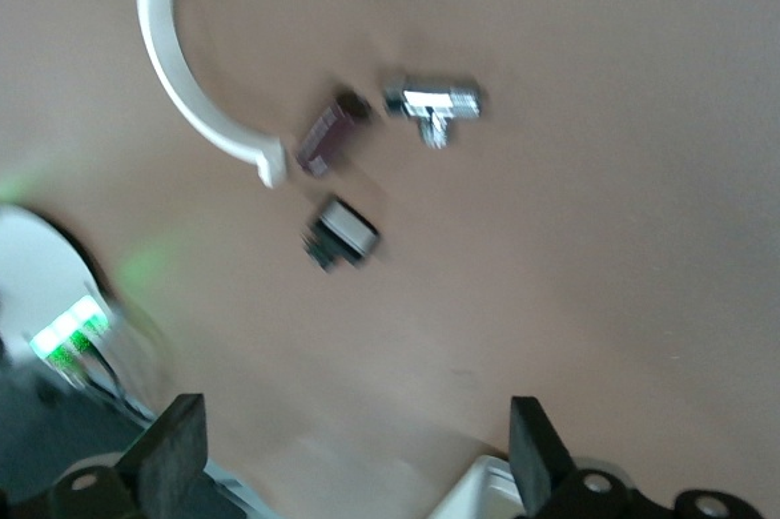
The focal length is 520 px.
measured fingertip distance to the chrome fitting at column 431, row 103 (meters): 0.207
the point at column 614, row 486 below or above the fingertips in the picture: below
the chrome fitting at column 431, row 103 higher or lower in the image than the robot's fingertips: higher
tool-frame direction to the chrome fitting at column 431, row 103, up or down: up
